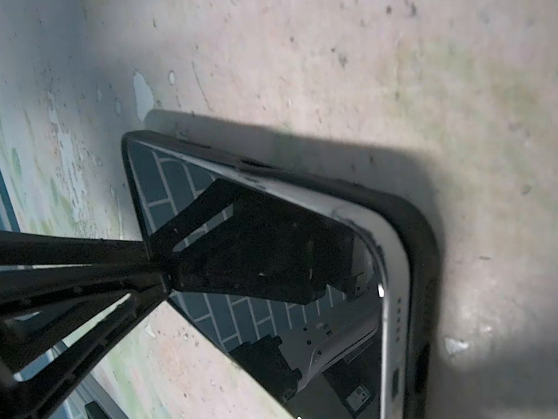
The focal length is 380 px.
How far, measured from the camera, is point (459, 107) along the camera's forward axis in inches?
2.81

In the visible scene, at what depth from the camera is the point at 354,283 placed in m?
0.100

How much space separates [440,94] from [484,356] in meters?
0.054

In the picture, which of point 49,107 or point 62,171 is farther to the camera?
point 62,171

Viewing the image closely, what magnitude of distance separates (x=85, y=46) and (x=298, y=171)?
0.165m

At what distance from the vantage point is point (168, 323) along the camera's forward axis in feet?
0.779

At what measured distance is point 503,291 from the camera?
0.229 ft

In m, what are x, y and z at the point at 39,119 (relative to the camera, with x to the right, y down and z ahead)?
(-0.169, -0.060, 0.349)

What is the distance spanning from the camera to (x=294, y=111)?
0.366ft

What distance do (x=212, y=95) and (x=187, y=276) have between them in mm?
69

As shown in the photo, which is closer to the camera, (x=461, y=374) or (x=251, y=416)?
(x=461, y=374)

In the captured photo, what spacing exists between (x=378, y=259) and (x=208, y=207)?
0.282 ft

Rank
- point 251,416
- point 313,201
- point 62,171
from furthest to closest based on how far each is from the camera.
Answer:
point 62,171
point 251,416
point 313,201

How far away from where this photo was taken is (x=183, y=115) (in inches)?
6.49

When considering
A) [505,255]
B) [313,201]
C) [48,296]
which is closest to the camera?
[505,255]

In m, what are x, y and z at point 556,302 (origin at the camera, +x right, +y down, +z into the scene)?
(0.051, 0.016, 0.061)

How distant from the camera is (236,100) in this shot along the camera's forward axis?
0.436 feet

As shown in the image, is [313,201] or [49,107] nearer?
[313,201]

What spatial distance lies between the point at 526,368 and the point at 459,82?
0.183 feet

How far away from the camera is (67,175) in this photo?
33.2cm

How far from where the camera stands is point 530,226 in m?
0.063

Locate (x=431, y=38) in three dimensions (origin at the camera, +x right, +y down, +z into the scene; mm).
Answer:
(30, -32, 74)
